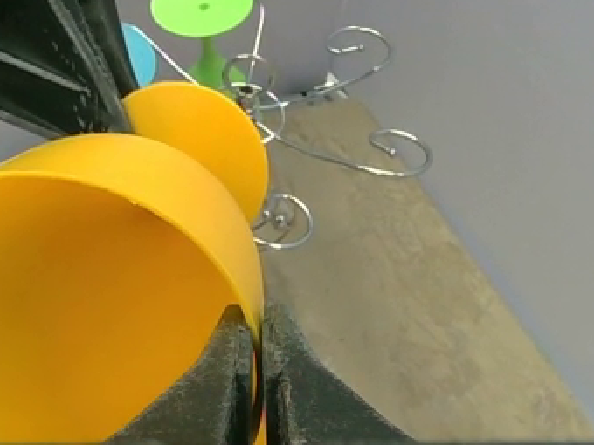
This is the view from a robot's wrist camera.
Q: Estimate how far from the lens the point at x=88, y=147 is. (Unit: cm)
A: That's 14.8 centimetres.
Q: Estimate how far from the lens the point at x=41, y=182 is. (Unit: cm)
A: That's 16.3 centimetres.
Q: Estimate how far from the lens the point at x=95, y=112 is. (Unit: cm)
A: That's 26.8 centimetres.
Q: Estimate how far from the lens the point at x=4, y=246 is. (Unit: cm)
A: That's 16.6 centimetres.
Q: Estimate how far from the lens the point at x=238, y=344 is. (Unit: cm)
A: That's 11.7 centimetres.
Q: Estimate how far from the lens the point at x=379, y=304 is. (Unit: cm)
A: That's 77.0 centimetres.
